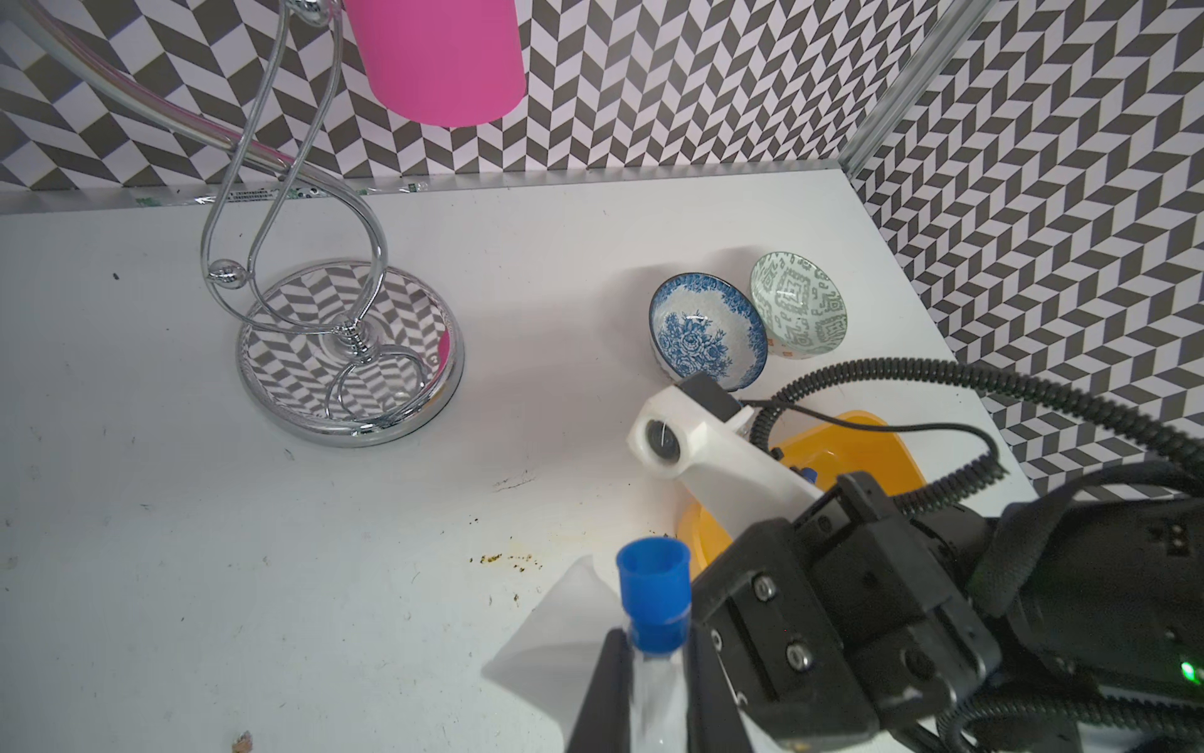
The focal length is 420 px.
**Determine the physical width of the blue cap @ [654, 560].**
0.014 m

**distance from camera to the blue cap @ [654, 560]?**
0.086 m

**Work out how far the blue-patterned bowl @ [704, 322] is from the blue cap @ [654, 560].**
0.383 m

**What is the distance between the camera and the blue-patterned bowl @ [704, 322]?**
0.447 m

